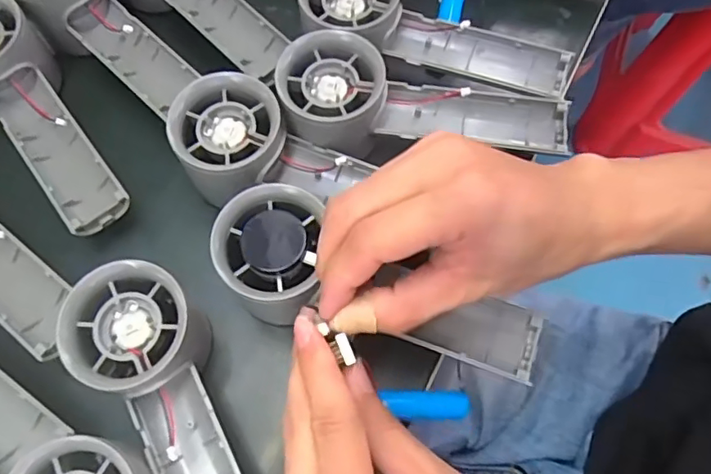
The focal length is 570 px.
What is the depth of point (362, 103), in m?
0.28
